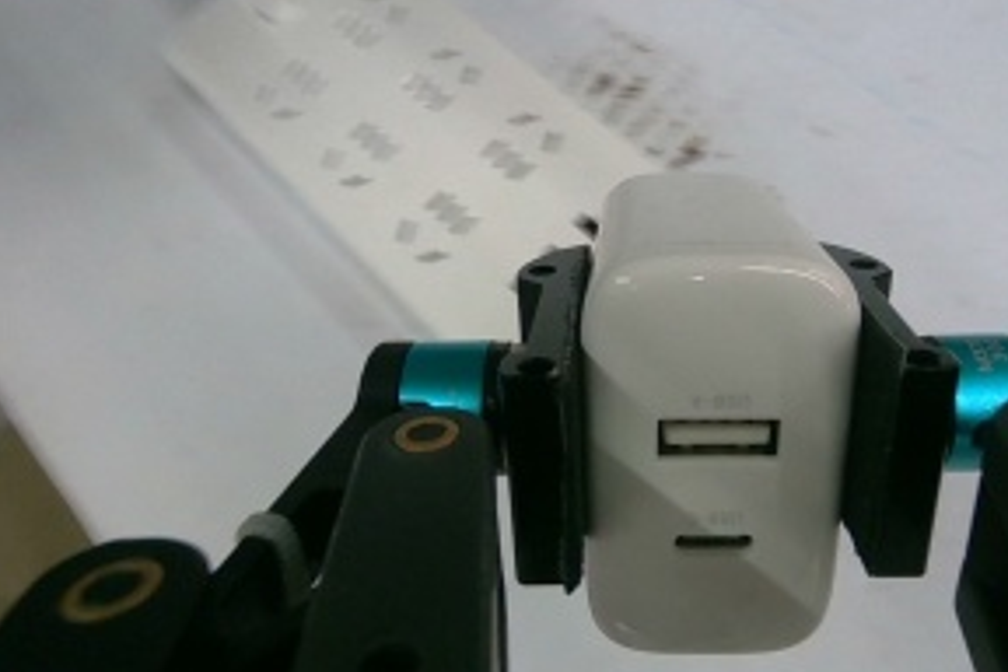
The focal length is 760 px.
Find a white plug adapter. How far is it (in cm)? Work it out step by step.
Location: (722, 302)
Edge pixels: (589, 414), (848, 414)
Span in the image = 848 − 589 = 259 px
Real span ≈ 3.0 cm
Depth = focal length × real span / span in the image = 760 × 3.0 / 259 = 8.8 cm
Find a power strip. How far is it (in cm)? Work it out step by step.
Location: (439, 155)
Edge pixels: (317, 215), (478, 30)
Span in the image = √((478 − 317)² + (215 − 30)²) = 245 px
Real span ≈ 8.6 cm
Depth = focal length × real span / span in the image = 760 × 8.6 / 245 = 26.7 cm
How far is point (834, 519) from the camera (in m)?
0.093
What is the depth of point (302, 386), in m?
0.266
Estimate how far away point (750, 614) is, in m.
0.094
